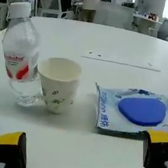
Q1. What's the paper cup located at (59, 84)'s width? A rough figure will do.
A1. 2 inches

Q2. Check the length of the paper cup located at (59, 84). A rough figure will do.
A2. 3 inches

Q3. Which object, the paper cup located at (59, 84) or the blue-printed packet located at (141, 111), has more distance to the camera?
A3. the blue-printed packet

